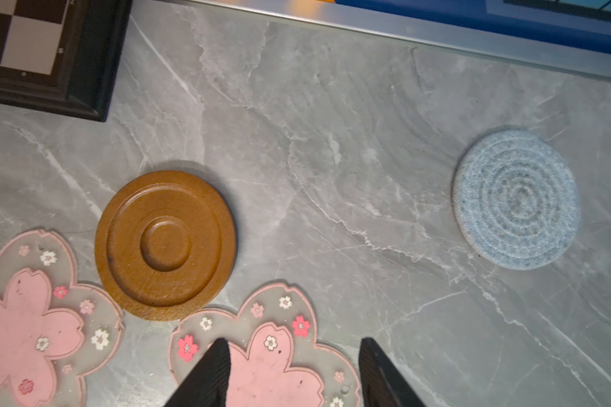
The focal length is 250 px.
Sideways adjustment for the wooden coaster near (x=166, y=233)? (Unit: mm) 102 mm to the left.
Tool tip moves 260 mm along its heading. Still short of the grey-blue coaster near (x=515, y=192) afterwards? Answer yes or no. No.
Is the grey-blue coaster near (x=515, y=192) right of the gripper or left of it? Right.
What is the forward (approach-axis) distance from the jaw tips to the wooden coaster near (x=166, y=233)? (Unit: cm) 11.1 cm.
